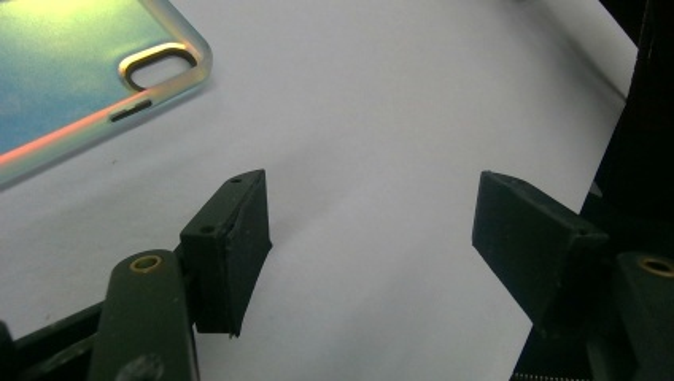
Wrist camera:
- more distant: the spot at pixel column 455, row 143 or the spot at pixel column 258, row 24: The spot at pixel column 455, row 143
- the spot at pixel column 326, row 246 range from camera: 15.2 cm
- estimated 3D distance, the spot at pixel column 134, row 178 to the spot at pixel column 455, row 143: 17.7 cm
